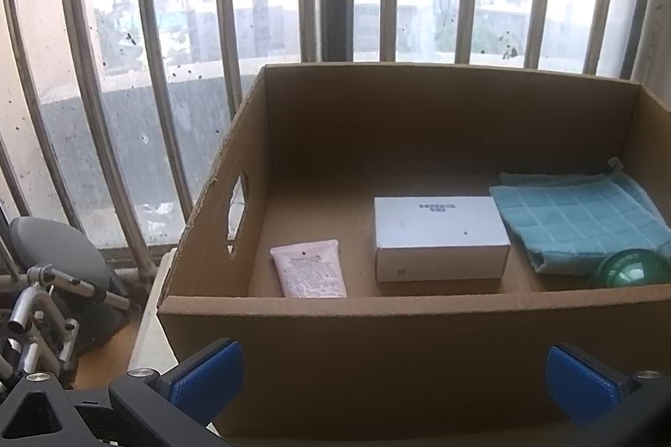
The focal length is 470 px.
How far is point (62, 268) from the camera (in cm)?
56.2
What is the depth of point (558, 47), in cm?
78.5
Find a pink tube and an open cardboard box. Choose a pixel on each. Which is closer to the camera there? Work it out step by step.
Pink tube: at (309, 268), depth ≈ 38.0 cm
Open cardboard box: at (394, 349), depth ≈ 21.6 cm
Comparison: 21.6 < 38.0
Answer: open cardboard box
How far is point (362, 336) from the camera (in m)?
0.209
